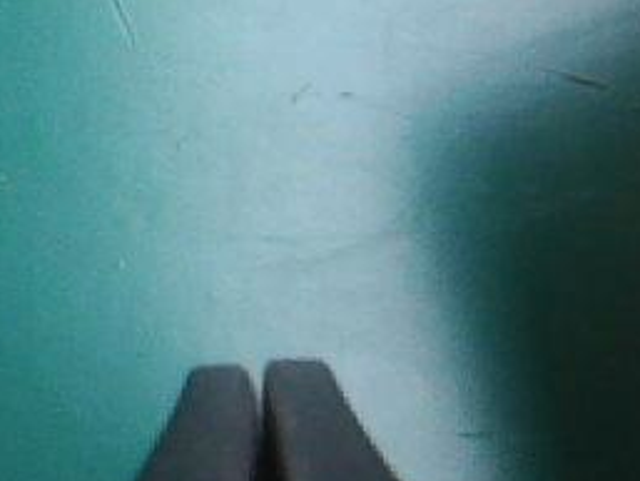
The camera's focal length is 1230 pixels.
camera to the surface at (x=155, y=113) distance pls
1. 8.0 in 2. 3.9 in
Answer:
1
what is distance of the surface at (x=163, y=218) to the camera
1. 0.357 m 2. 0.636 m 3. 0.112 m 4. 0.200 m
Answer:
4
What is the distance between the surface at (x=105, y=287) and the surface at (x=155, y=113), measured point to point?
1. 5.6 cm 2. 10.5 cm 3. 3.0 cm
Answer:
3
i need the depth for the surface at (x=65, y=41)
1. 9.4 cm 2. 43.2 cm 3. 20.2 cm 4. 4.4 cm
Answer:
3
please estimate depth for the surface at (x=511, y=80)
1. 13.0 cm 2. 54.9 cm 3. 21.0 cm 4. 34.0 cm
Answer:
3
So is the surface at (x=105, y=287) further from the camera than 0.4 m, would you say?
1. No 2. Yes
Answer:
1
